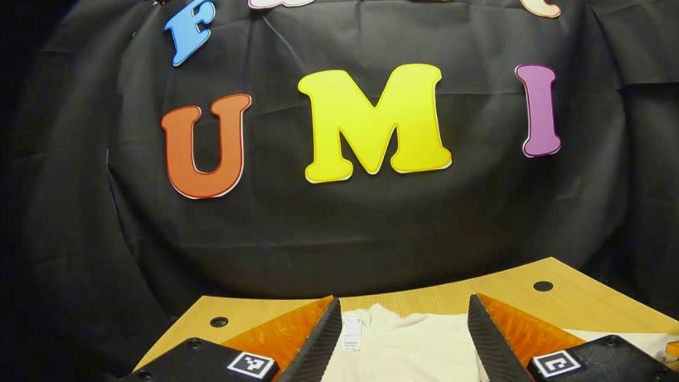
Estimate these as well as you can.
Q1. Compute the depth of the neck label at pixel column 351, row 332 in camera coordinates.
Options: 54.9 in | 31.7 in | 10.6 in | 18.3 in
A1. 18.3 in

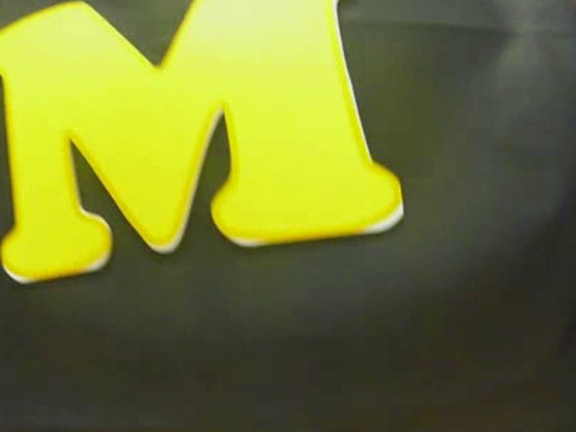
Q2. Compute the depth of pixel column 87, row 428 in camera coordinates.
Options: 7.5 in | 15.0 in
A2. 15.0 in

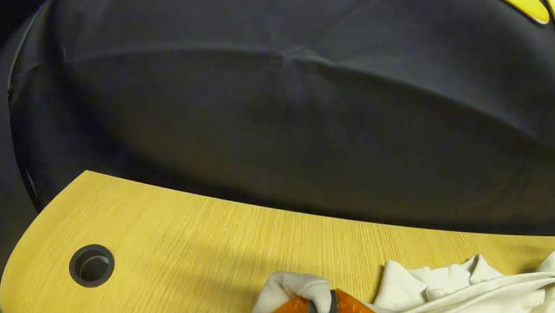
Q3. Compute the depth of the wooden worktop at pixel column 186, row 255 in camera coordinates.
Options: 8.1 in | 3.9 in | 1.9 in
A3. 8.1 in

